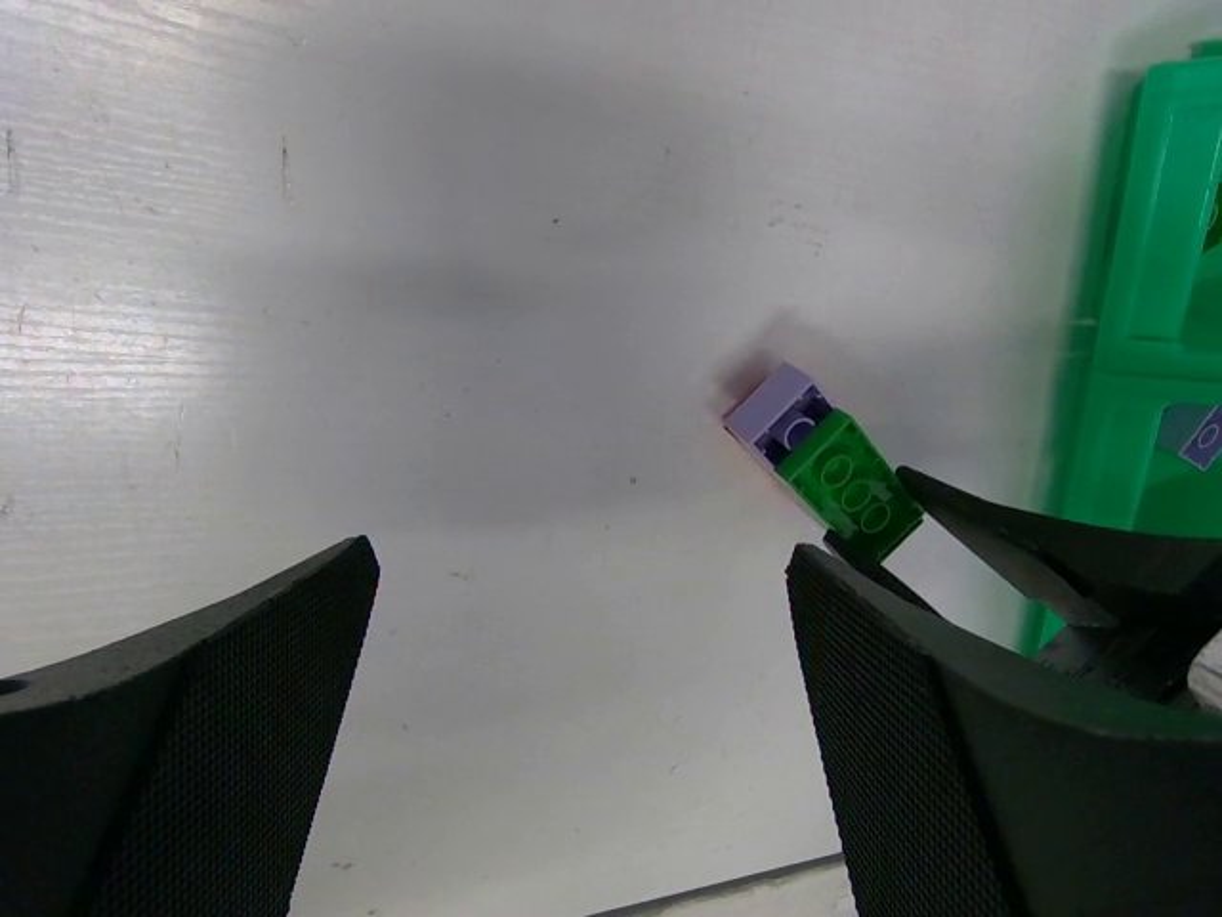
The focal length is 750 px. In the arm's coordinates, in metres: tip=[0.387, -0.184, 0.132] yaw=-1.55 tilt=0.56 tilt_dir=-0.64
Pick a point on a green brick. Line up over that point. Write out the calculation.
Green brick: pixel (837, 472)
Spot straight below the gripper: (463, 368)
Gap right in the image ≈ 0.119 m
Gap up in the image ≈ -0.035 m
Image right, in the arm's axes = (cos(yaw), sin(yaw)) = (cos(-1.55), sin(-1.55)) = (0.021, -1.000)
Image up, in the arm's axes = (-sin(yaw), cos(yaw)) = (1.000, 0.021)
Move = gap right × image right + gap up × image up = 0.119 × (0.021, -1.000) + (-0.035) × (1.000, 0.021) = (-0.033, -0.120) m
Target = tip + move = (0.387, -0.184) + (-0.033, -0.120) = (0.354, -0.304) m
Length of the move = √((-0.033)² + (-0.120)²) = 0.124 m
Already lined up (within 0.02 m)? 0.124 ≥ 0.02, so no
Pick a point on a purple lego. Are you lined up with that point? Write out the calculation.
Purple lego: pixel (778, 415)
Spot straight below the gripper: (463, 368)
Gap right in the image ≈ 0.102 m
Gap up in the image ≈ -0.016 m
Image right, in the arm's axes = (cos(yaw), sin(yaw)) = (cos(-1.55), sin(-1.55)) = (0.021, -1.000)
Image up, in the arm's axes = (-sin(yaw), cos(yaw)) = (1.000, 0.021)
Move = gap right × image right + gap up × image up = 0.102 × (0.021, -1.000) + (-0.016) × (1.000, 0.021) = (-0.014, -0.102) m
Target = tip + move = (0.387, -0.184) + (-0.014, -0.102) = (0.373, -0.286) m
Length of the move = √((-0.014)² + (-0.102)²) = 0.103 m
Lined up (within 0.02 m)? 0.103 ≥ 0.02, so no
